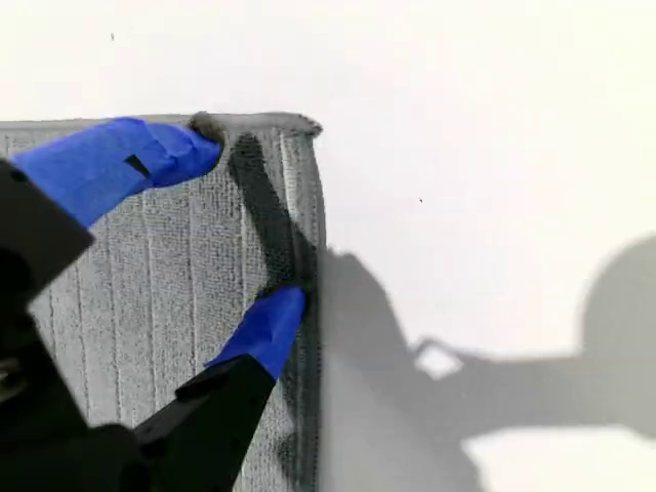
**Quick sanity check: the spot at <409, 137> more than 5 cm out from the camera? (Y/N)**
Y

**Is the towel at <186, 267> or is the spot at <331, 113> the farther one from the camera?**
towel at <186, 267>

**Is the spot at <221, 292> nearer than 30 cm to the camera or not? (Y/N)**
Y

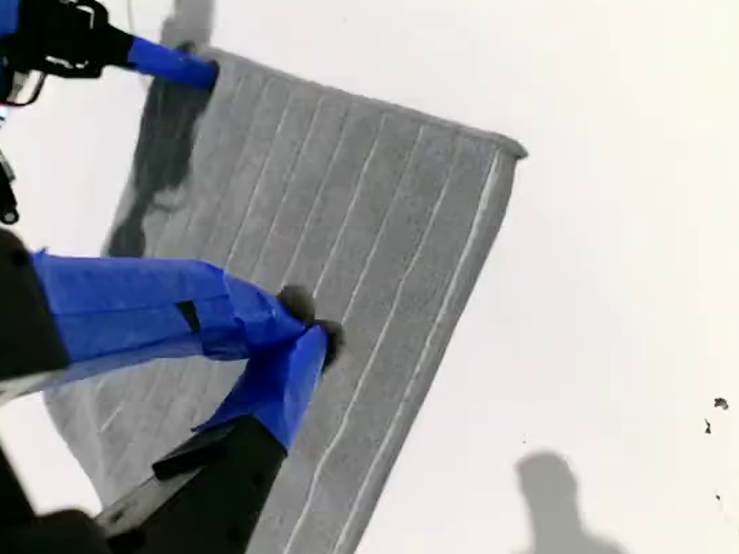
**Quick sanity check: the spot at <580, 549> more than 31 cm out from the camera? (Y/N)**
N

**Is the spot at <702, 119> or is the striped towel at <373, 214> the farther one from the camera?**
striped towel at <373, 214>

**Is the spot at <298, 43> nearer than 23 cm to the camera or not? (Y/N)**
N

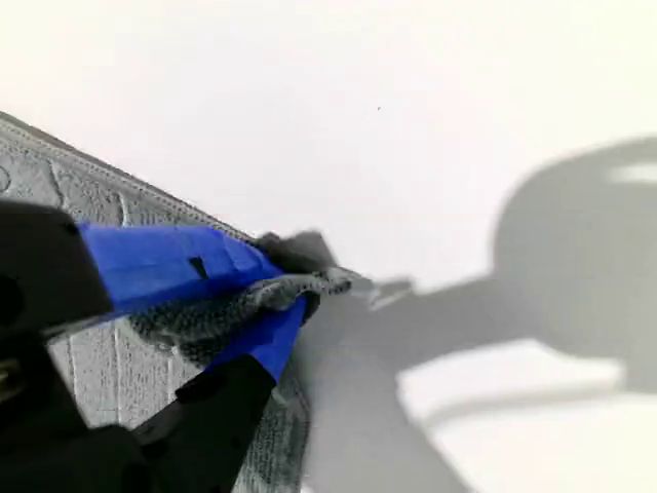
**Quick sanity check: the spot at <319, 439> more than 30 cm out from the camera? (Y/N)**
N

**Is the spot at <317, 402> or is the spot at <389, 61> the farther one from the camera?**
spot at <317, 402>

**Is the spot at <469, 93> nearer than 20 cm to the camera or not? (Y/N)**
Y

